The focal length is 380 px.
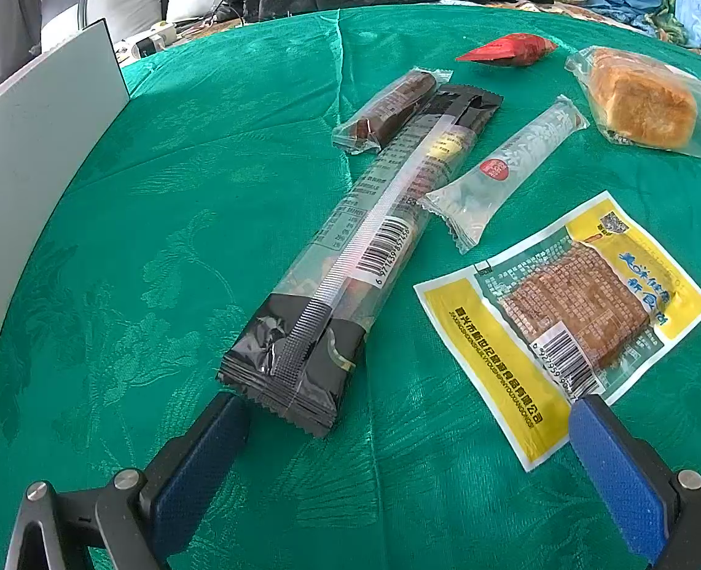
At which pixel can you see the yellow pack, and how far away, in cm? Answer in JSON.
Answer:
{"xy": [561, 315], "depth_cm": 11.4}

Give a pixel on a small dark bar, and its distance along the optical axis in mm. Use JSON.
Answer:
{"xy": [389, 109], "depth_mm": 190}

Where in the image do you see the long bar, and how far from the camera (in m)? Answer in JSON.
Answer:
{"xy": [365, 248], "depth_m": 0.136}

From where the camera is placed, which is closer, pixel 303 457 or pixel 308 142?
pixel 303 457

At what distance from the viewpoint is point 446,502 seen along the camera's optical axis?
0.295 ft

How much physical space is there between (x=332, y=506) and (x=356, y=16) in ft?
1.560

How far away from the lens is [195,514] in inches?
2.92

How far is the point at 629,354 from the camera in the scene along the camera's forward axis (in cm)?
10.3

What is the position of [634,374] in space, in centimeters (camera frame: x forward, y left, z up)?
(10.0, -9.5, -3.1)

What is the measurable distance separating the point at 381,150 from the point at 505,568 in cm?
17.5

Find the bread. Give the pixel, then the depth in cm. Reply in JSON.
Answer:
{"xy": [644, 103], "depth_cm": 15.7}

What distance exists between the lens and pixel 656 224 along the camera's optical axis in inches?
5.47

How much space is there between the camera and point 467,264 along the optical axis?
0.450 feet

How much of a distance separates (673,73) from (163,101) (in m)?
0.406

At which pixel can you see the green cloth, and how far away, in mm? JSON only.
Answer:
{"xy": [156, 248], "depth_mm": 164}

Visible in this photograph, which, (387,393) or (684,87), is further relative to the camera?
(684,87)

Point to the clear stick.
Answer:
(509, 171)

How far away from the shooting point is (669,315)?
10.7cm

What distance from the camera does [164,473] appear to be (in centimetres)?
7.2

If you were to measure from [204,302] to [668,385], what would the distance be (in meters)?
0.177

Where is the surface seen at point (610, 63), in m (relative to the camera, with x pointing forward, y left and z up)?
(0.167, -0.158, 0.143)

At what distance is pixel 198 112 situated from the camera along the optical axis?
0.250 metres
